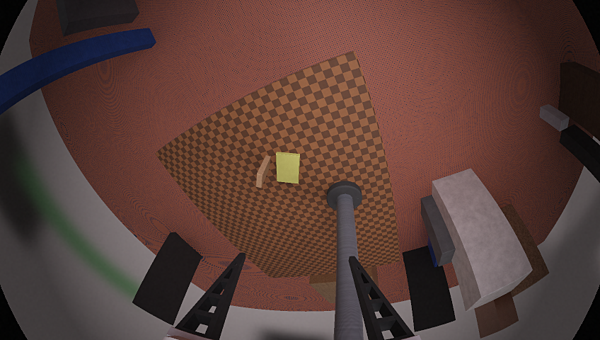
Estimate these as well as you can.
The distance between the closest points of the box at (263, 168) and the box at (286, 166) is 0.5 inches.
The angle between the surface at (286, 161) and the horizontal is 0 degrees.
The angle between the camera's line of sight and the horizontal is 54 degrees.
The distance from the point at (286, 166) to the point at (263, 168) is 2.5 inches.
